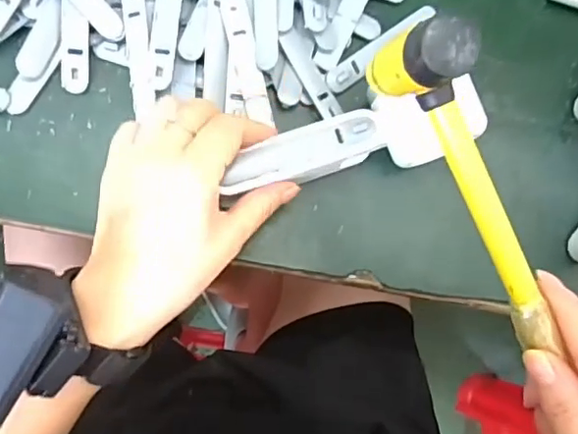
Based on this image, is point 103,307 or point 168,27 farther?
point 168,27

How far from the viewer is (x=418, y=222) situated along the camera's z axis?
35.4 cm

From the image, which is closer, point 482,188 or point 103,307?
point 482,188

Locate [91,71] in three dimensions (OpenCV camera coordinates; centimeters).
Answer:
(-11.9, -8.6, 34.4)

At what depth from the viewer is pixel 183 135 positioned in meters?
0.28

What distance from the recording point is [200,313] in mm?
1044

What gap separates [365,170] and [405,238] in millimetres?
50

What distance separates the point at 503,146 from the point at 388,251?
110 mm

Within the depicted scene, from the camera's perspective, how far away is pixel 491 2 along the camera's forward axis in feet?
1.32

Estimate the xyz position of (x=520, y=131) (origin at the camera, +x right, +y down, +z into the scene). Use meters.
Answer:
(0.158, -0.057, 0.384)

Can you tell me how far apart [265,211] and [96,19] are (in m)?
0.15

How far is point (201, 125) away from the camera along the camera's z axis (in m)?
0.28

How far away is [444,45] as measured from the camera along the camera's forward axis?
0.20 meters

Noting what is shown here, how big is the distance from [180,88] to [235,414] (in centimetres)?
27.5

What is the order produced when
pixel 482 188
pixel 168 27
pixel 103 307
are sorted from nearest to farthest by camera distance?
pixel 482 188 < pixel 103 307 < pixel 168 27

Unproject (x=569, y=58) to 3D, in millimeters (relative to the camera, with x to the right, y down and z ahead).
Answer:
(201, -111, 406)

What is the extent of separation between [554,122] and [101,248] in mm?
313

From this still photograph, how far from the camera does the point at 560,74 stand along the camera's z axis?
0.40 m

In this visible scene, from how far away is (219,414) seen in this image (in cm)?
46.4

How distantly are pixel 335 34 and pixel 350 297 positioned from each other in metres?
0.25

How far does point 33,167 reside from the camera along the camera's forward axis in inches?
12.98

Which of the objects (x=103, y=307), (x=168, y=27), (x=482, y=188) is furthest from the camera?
(x=168, y=27)
